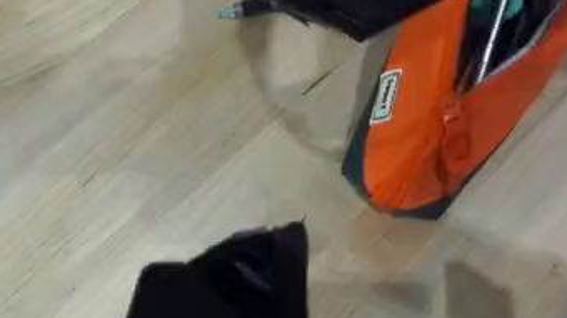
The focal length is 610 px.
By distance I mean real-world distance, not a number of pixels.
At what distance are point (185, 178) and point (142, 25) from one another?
0.404ft

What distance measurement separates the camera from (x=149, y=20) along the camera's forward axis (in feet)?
1.512

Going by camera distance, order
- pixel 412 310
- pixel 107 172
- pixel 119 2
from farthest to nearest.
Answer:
pixel 119 2, pixel 107 172, pixel 412 310

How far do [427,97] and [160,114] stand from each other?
192mm

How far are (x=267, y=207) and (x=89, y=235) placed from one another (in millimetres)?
121

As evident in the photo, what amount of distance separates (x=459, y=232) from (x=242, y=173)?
0.156 m

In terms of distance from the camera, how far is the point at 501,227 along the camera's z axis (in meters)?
0.414

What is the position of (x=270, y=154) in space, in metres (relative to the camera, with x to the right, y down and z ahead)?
(-0.008, -0.003, 0.429)

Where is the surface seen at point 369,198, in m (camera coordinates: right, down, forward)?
(0.060, 0.028, 0.420)

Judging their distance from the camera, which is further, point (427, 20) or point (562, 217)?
point (562, 217)

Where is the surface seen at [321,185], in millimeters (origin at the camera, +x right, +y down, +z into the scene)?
(27, 19, 423)

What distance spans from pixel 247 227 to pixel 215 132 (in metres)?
0.073

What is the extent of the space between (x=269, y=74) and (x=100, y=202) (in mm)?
149

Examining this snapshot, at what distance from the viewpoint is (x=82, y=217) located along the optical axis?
41.5 cm

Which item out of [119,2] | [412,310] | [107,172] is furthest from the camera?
[119,2]

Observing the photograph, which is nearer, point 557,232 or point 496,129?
point 496,129

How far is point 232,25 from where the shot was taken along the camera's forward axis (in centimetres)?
46.0

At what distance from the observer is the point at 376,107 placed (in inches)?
15.89

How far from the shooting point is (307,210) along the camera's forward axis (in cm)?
41.7

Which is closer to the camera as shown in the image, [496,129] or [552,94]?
[496,129]

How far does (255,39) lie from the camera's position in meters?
0.457

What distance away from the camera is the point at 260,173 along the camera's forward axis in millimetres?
425

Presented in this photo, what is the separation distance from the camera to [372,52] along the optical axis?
454 millimetres
